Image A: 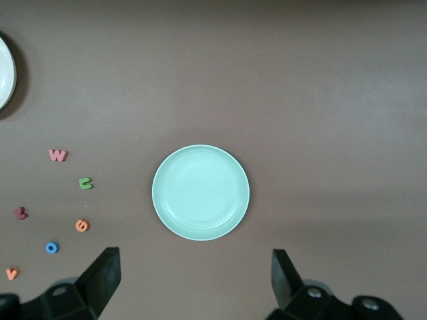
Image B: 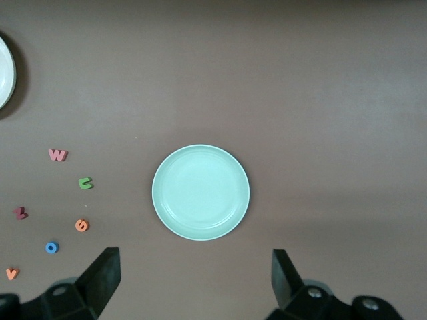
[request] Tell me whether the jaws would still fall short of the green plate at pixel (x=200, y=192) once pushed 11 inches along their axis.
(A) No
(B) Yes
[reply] B
